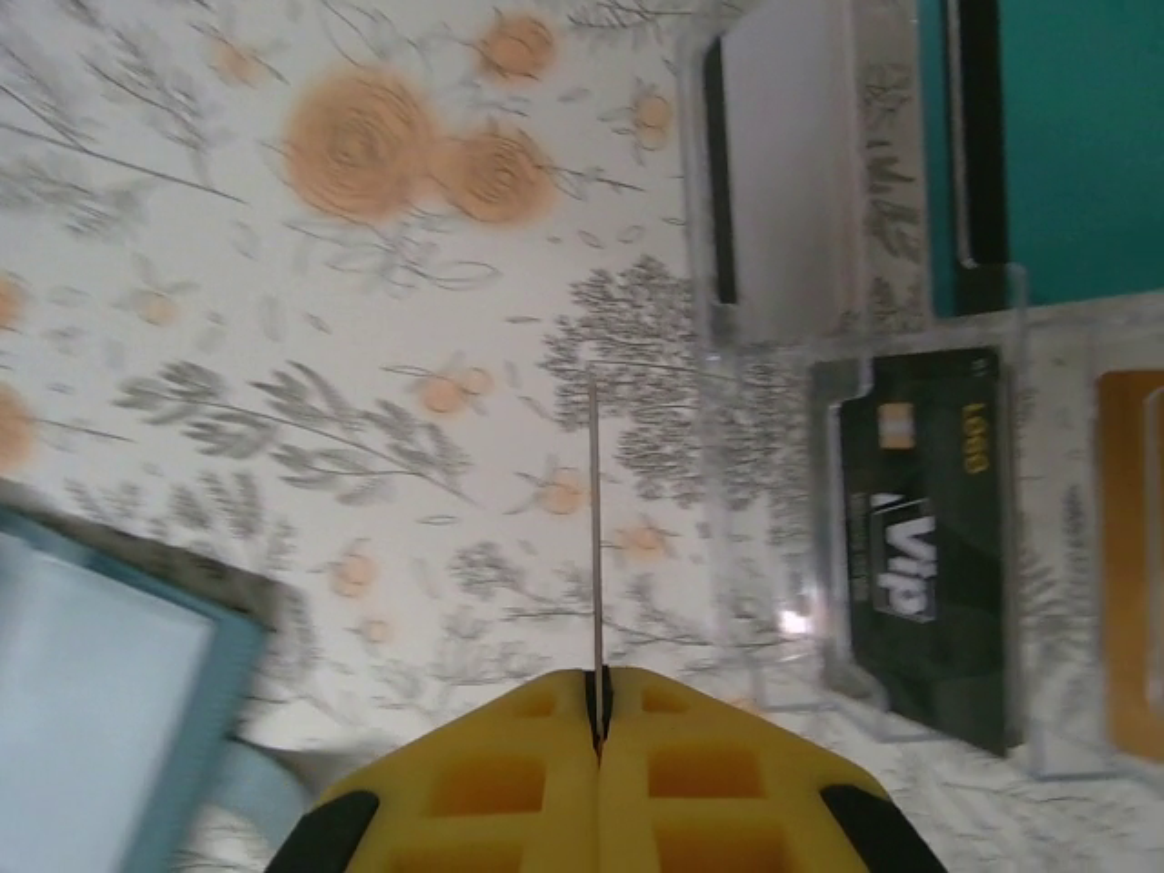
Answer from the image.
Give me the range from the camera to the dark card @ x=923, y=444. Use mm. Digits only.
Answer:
166
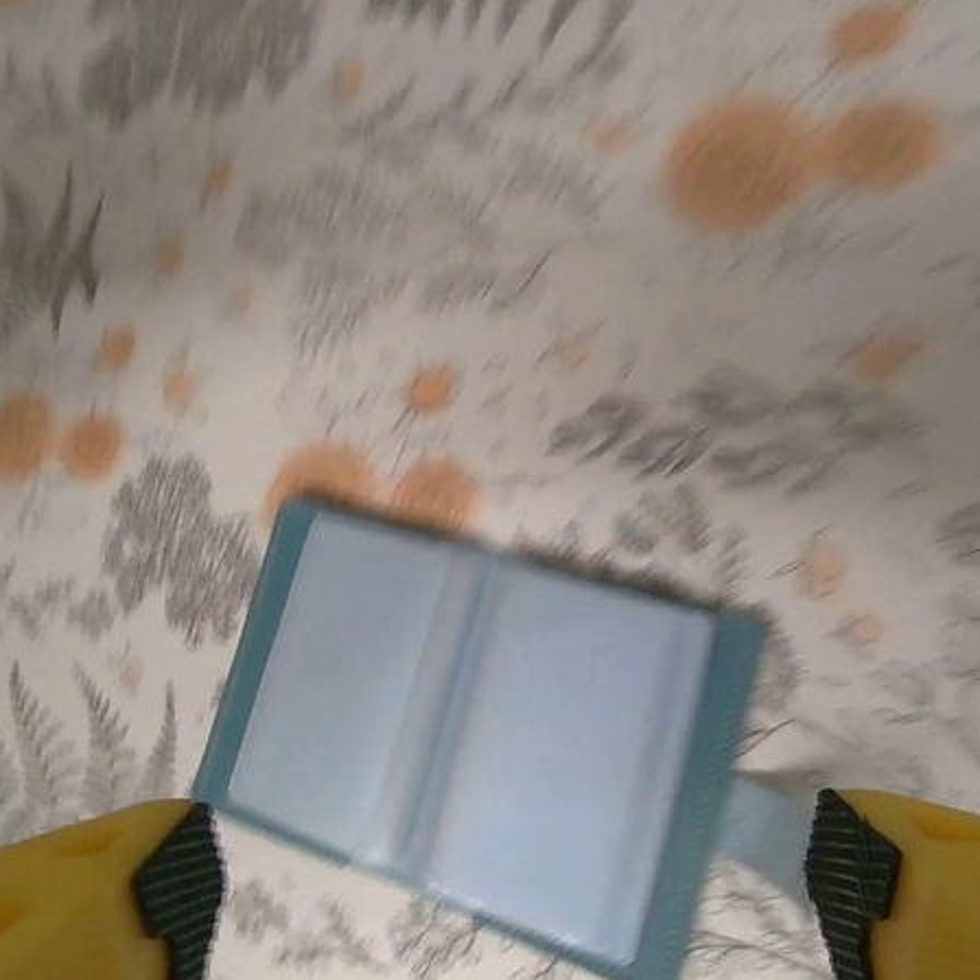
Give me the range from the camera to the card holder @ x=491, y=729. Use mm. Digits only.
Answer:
247
